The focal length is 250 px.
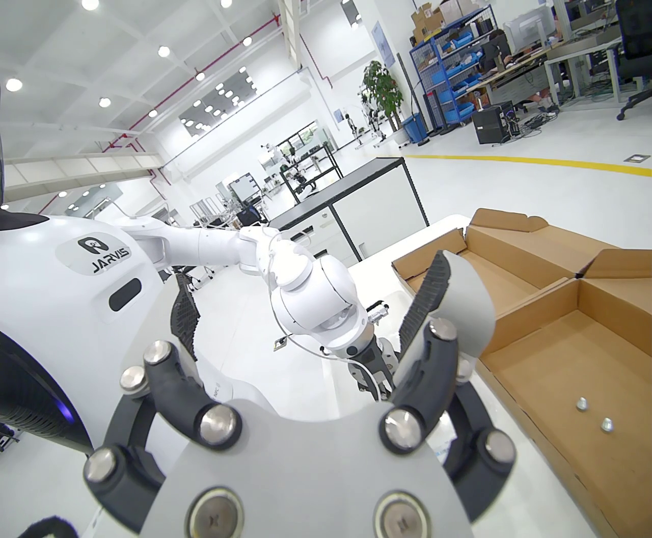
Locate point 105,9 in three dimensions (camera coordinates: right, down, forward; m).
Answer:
(-2.952, -3.582, 3.100)

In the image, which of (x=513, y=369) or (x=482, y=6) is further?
(x=482, y=6)

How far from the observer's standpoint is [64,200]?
5645mm

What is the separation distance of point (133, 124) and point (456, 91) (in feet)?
23.180

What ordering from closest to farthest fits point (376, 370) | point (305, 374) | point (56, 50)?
point (376, 370)
point (305, 374)
point (56, 50)

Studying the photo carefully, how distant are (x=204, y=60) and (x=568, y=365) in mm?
7563

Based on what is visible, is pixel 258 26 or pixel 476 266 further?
pixel 258 26

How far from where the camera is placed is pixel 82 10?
115.14 inches

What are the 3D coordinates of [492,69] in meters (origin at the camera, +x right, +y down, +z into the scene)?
(2.367, -2.527, 2.999)

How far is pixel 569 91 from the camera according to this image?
2.802 m

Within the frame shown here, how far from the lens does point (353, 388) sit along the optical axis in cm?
50.5

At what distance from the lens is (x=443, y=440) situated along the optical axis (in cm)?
34.9

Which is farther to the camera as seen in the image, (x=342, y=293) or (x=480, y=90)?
(x=480, y=90)

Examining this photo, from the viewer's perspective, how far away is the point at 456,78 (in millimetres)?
3685

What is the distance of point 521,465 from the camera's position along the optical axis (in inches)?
10.94

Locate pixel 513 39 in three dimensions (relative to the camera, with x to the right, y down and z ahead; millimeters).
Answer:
(2517, -2772, 2742)

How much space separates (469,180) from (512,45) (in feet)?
6.617

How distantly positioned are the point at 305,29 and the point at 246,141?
9.331ft

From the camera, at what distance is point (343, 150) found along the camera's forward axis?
626.8 centimetres

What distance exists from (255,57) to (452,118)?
4.736 metres

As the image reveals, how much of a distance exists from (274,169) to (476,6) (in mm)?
4770

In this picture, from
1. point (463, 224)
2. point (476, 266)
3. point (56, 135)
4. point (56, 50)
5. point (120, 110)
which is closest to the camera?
point (476, 266)

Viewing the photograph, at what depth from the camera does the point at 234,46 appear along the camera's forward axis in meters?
5.329
